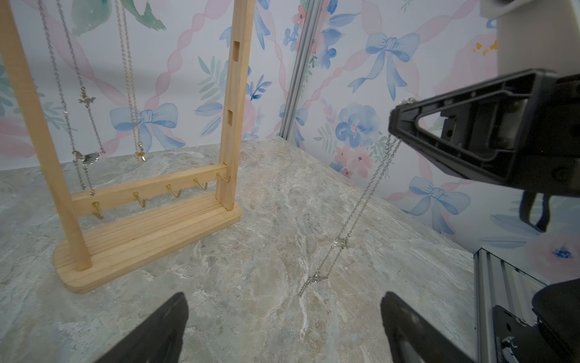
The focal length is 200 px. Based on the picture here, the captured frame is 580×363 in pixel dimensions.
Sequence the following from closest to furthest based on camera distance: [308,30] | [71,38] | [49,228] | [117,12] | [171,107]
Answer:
[49,228], [71,38], [117,12], [171,107], [308,30]

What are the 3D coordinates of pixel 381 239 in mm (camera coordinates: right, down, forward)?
(216, 117, 457)

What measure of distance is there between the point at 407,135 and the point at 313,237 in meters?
0.296

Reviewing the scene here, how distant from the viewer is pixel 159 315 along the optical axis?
0.077 metres

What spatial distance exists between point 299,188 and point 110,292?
40.8 centimetres

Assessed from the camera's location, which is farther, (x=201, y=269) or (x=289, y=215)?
(x=289, y=215)

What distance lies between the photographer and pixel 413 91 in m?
0.551

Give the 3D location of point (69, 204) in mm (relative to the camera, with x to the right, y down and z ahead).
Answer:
(-223, 19, 208)

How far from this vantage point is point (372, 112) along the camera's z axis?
0.632 m

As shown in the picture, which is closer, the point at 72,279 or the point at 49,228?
the point at 72,279

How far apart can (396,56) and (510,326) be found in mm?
596

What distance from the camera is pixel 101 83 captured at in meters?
0.404

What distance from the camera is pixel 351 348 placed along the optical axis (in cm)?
25.9

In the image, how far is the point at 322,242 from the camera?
0.400 m

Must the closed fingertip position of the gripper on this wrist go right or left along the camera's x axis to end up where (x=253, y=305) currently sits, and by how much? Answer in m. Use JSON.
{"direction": "left", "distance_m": 0.043}

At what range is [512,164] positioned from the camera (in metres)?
0.132

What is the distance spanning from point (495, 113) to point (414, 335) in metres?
0.149

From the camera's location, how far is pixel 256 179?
0.527 metres

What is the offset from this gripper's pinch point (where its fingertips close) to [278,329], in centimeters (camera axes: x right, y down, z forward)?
(-1.0, 12.1, 16.1)

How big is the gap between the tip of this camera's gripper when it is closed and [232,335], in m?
0.194

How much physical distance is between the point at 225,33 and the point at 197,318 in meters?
0.593

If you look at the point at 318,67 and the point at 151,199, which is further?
the point at 318,67

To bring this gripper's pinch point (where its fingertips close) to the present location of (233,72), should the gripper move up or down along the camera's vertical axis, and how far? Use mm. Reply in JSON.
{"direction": "up", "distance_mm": 202}

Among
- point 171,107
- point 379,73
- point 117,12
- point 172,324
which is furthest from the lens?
point 379,73

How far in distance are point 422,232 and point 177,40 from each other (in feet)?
2.420

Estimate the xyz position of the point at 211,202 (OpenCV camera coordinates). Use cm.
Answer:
(-14.5, 3.3, 39.4)

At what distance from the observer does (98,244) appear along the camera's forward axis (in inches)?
10.76
